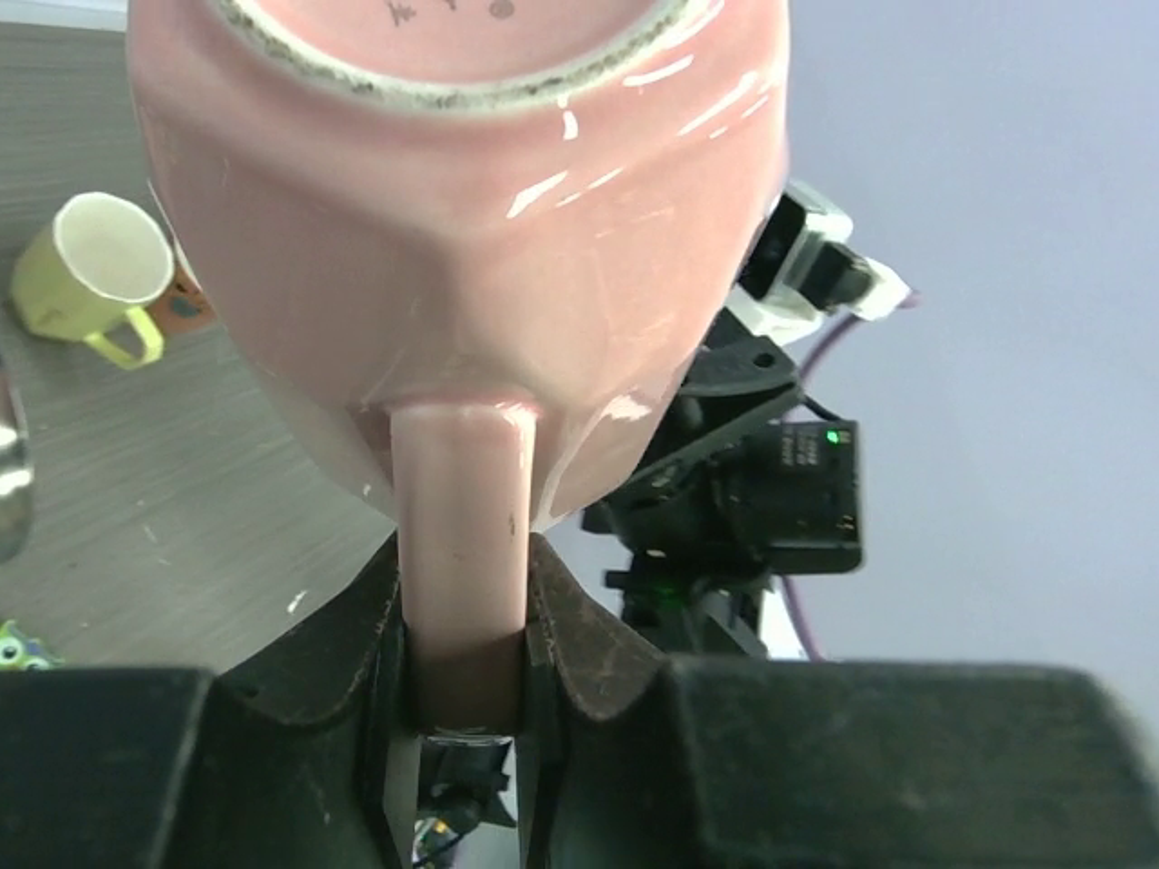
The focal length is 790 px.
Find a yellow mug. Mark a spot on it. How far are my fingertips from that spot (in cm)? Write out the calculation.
Where the fingertips would meet: at (465, 533), depth: about 14.9 cm
Yellow mug: at (96, 261), depth: about 56.3 cm
Forward = object depth - fingertip depth = 56.3 - 14.9 = 41.4 cm
Right of the fingertips: about -27.3 cm
Down from the fingertips: about -14.6 cm
Total distance = sqrt(forward^2 + right^2 + down^2) = sqrt(41.4^2 + (-27.3)^2 + (-14.6)^2) = 51.7 cm
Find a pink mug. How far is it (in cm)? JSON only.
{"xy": [469, 176], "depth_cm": 7.2}
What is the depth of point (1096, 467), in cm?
63.8
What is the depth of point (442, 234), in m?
0.07
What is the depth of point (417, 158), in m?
0.07
